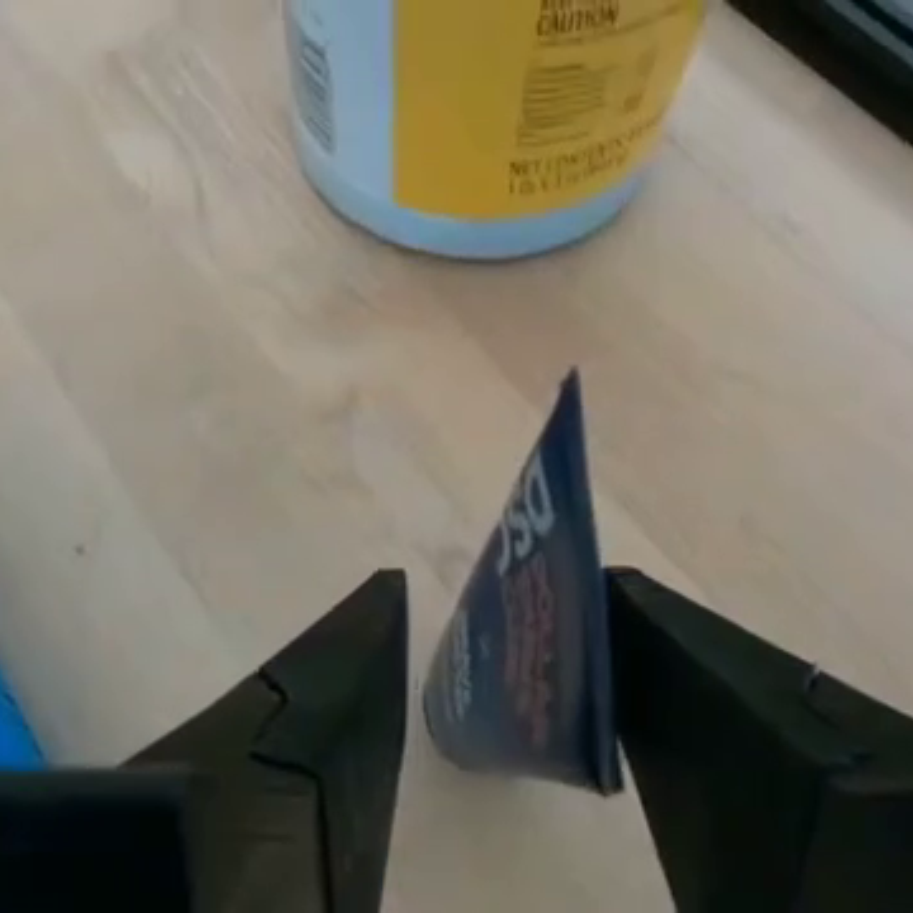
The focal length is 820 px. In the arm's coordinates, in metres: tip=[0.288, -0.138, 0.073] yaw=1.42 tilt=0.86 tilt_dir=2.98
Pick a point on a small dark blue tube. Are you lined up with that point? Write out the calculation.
Small dark blue tube: at (523, 609)
Where the gripper would land if lowered vertically: (501, 597)
Gap right in the picture ≈ 0.002 m
Gap up in the picture ≈ -0.002 m
Picture right, in the arm's axes = (cos(yaw), sin(yaw)) = (cos(1.42), sin(1.42)) = (0.150, 0.989)
Picture up, in the arm's axes = (-sin(yaw), cos(yaw)) = (-0.989, 0.150)
Move = gap right * picture right + gap up * picture up = 0.002 * (0.150, 0.989) + (-0.002) * (-0.989, 0.150) = (0.002, 0.002) m
New position = tip + move = (0.288, -0.138) + (0.002, 0.002) = (0.290, -0.136) m
Length of the move = sqrt(0.002^2 + 0.002^2) = 0.003 m
Lined up (within 0.02 m)? 0.003 < 0.02, so yes
